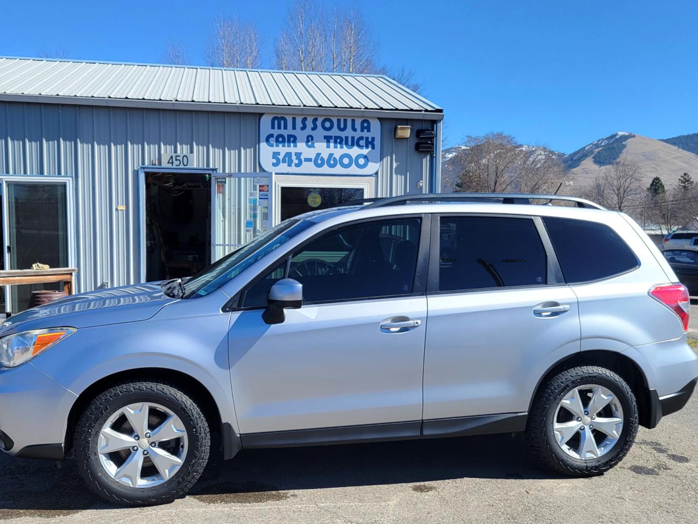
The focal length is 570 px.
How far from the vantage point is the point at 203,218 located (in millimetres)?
15246

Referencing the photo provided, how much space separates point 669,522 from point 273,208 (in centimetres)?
757

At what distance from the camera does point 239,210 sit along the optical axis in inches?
383

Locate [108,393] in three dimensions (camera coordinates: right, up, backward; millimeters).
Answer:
(-1364, -744, -3203)

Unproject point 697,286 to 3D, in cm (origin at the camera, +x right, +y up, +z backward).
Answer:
(930, -64, -1539)

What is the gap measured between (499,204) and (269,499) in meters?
2.46

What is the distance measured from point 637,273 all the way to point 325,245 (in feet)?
7.02

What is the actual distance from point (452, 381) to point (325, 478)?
42.8 inches

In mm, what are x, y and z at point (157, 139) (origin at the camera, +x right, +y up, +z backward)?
(-3158, 2014, -9332)

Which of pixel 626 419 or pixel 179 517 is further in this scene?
pixel 626 419

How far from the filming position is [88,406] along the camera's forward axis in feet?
10.5

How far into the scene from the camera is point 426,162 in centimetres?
1009

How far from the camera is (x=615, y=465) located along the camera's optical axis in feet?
12.7

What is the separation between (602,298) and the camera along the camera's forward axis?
379 centimetres

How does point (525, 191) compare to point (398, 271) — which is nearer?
point (398, 271)

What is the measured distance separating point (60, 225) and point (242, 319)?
7.30 m

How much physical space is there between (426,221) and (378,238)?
1.09ft

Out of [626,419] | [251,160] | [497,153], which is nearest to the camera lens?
[626,419]

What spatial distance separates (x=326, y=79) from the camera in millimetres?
12461

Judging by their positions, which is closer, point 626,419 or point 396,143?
point 626,419

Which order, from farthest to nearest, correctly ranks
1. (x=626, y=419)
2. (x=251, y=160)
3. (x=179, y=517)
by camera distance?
(x=251, y=160), (x=626, y=419), (x=179, y=517)

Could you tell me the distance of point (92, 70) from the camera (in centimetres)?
1134

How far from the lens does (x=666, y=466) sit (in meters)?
4.05
